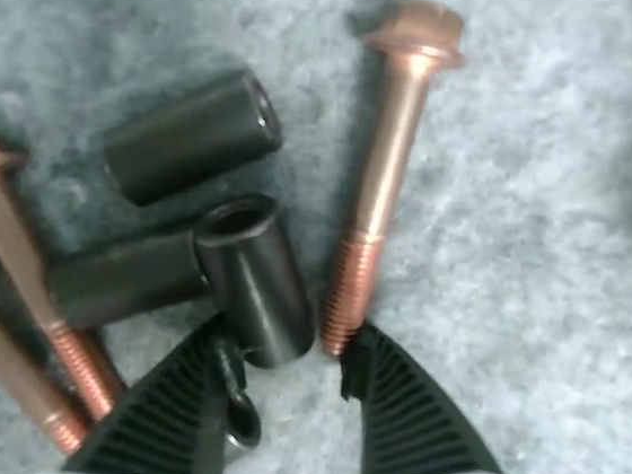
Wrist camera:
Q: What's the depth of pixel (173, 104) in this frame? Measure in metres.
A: 0.097 m
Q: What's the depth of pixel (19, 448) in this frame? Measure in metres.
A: 0.128 m
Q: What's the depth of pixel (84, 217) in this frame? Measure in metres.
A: 0.113 m
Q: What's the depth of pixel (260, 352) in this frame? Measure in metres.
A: 0.104 m
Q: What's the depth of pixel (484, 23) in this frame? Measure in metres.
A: 0.100 m
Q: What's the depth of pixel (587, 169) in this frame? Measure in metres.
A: 0.105 m
